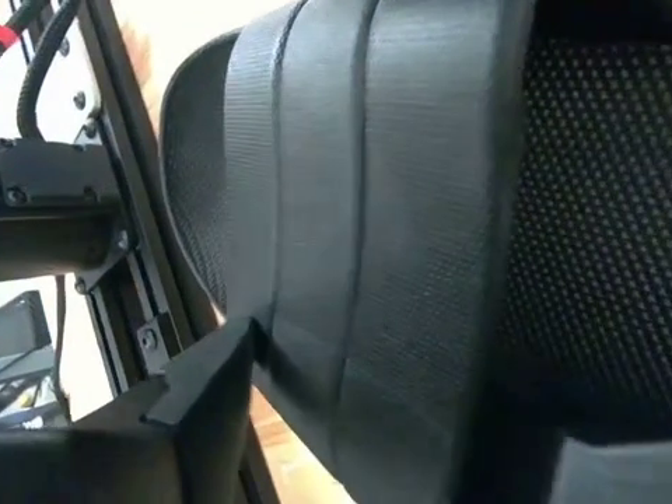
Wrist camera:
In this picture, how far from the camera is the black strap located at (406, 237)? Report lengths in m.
0.072
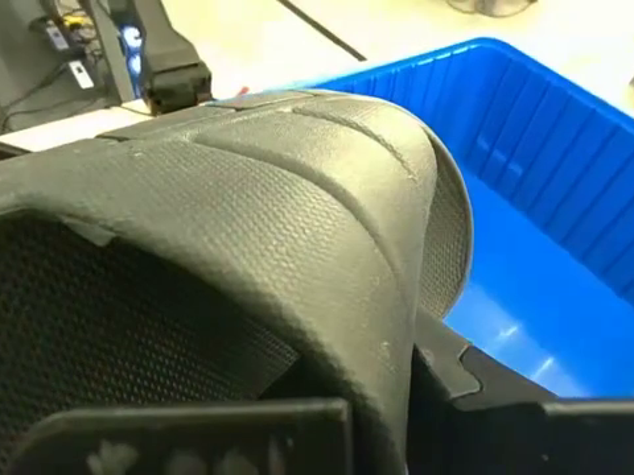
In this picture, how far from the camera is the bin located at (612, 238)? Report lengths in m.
0.497
